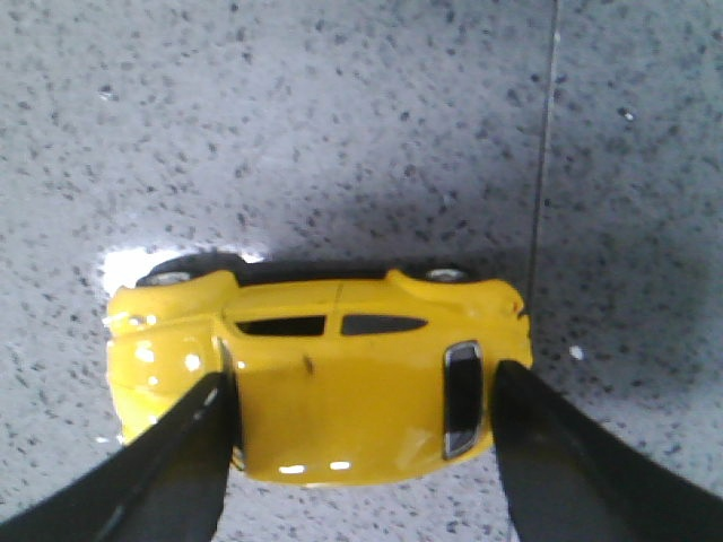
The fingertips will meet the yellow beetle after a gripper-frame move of 0.002 meters to the left, 0.011 meters up and 0.000 meters back.
